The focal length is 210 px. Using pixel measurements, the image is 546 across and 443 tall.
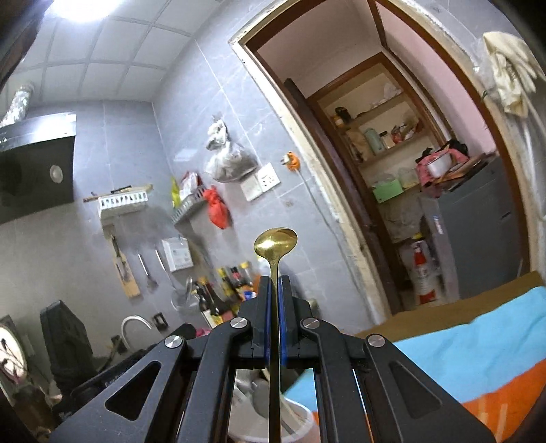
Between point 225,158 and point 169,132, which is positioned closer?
point 225,158

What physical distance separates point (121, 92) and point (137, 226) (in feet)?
3.23

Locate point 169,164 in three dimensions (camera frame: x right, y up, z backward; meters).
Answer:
(-0.635, 0.398, -1.161)

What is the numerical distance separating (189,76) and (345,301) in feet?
4.60

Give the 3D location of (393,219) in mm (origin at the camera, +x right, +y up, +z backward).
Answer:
(1119, 76, -1675)

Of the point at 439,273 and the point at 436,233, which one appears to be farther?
the point at 439,273

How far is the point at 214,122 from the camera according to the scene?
2.893 feet

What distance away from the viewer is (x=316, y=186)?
0.70 m

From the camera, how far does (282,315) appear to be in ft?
0.29

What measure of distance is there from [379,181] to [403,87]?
93.9 centimetres

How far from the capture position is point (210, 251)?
43.09 inches

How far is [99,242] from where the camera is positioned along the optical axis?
71.5cm

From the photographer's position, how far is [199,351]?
0.07 metres

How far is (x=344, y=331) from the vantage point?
74.4cm

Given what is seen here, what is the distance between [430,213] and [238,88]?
1.19 m

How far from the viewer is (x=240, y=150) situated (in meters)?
0.77

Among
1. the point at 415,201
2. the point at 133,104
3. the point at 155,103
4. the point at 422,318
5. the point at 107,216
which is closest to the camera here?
the point at 422,318
